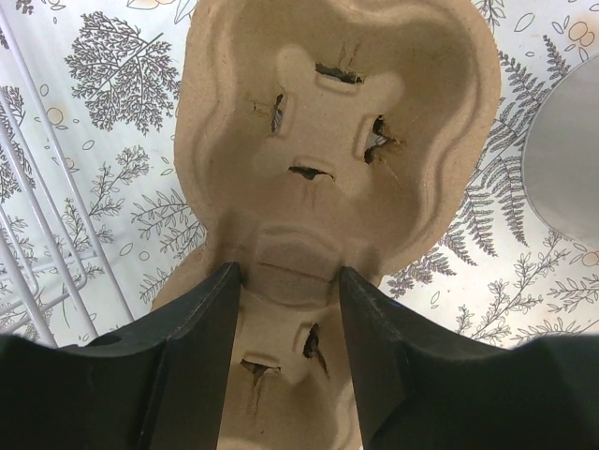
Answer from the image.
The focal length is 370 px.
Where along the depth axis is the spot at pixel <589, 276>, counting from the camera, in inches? 8.5 inches.
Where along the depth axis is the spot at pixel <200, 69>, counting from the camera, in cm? 12.2 centimeters.
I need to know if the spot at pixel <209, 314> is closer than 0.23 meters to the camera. Yes.
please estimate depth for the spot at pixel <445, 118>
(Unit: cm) 12.5 centimeters.
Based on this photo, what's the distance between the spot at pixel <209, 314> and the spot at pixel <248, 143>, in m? 0.082 meters.
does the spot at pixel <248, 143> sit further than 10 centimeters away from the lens Yes.
